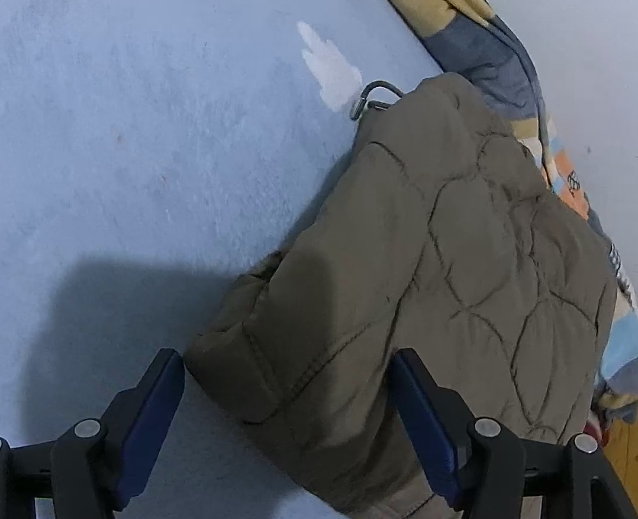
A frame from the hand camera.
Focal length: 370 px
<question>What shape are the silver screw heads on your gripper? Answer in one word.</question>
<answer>Round</answer>
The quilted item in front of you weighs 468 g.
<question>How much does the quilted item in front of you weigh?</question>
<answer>The quilted item weighs 468 g.</answer>
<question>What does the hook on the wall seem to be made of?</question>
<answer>Metal</answer>
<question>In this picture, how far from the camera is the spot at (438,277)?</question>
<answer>about 14.9 cm</answer>
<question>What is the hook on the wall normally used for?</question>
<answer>It is normally used for hanging things such as clothes or bags.</answer>
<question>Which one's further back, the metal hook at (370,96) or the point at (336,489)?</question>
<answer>the metal hook at (370,96)</answer>
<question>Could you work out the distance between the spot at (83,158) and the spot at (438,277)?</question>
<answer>about 15.6 cm</answer>
